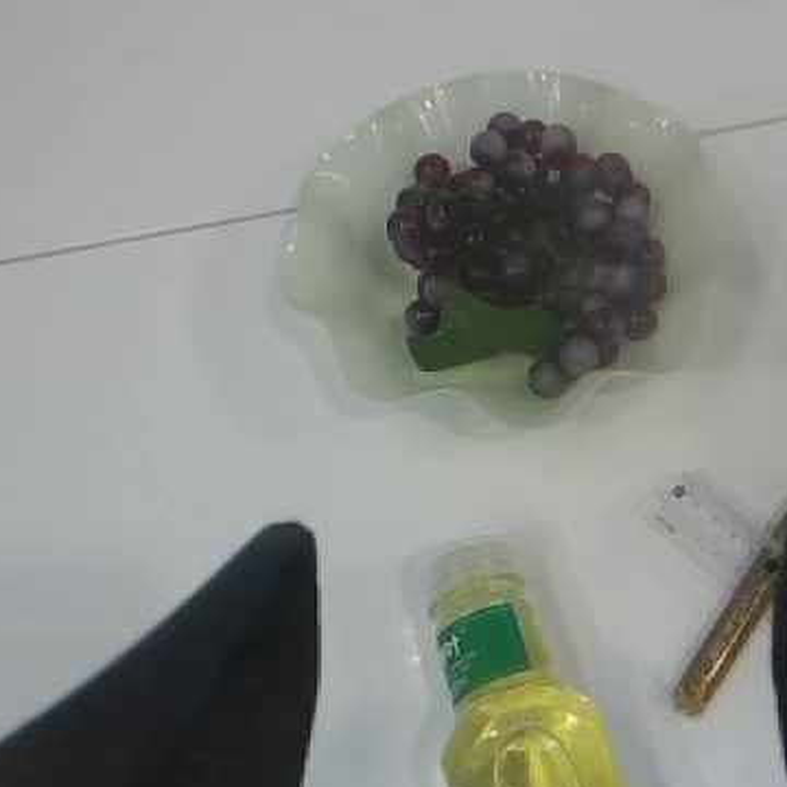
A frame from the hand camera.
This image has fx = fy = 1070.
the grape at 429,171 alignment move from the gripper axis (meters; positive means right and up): -0.05, -0.06
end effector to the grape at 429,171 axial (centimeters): 43
